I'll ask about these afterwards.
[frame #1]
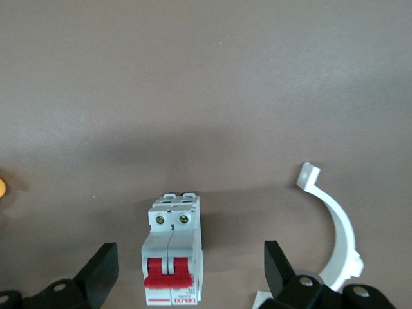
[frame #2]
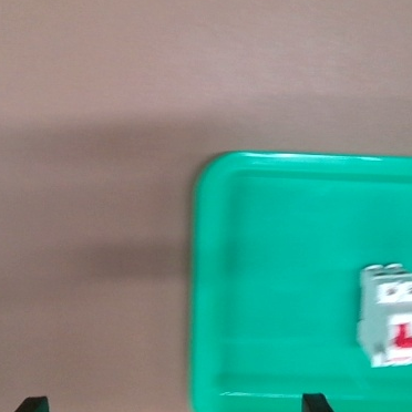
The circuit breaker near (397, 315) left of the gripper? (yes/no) No
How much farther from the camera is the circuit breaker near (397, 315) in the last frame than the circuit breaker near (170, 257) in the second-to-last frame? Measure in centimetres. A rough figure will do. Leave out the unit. 17
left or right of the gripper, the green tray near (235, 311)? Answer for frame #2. right
